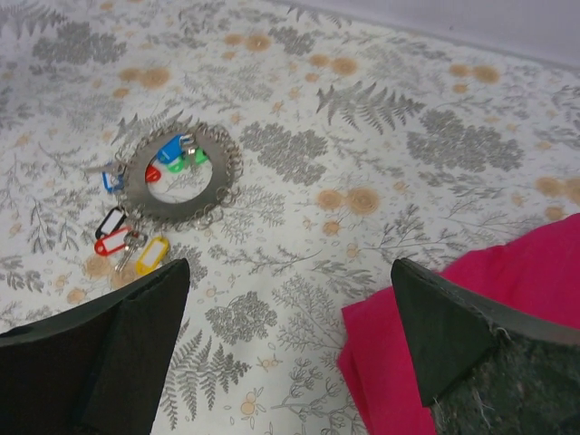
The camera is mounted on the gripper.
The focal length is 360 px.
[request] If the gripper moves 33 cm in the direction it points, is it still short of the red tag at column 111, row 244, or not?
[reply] No
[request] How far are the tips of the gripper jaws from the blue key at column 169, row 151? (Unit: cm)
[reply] About 36.6 cm.
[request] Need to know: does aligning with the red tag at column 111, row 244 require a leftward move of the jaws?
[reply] Yes
